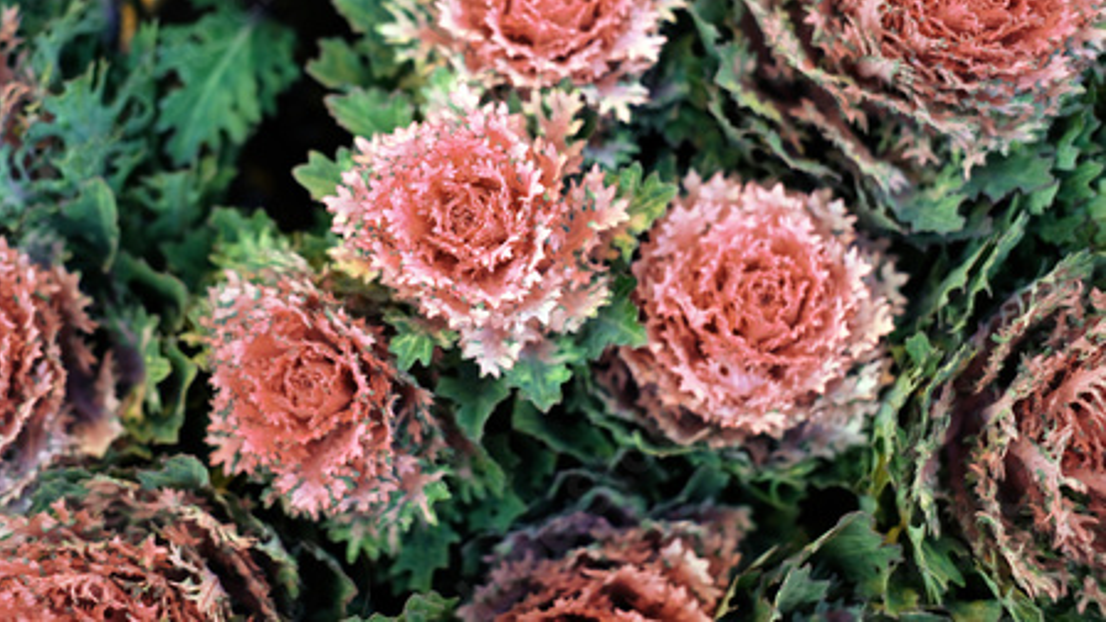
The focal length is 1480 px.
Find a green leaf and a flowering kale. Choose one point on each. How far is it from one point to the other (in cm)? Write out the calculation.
Green leaf: at (220, 80), depth ≈ 103.2 cm
Flowering kale: at (112, 563), depth ≈ 83.8 cm
Offset in the image plane ≈ 29.3 cm
Depth offset = 103.2 - 83.8 = 19.4 cm
Total distance = √(offset in the image plane² + depth offset²) = √(29.3² + 19.4²) = 35.1 cm
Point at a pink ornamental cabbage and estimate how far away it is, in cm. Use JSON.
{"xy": [482, 225], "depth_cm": 77.7}
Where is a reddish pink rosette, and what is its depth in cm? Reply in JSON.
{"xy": [756, 322], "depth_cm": 82.8}
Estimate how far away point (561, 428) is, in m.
0.924
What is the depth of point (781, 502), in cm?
92.1
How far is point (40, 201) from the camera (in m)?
0.933
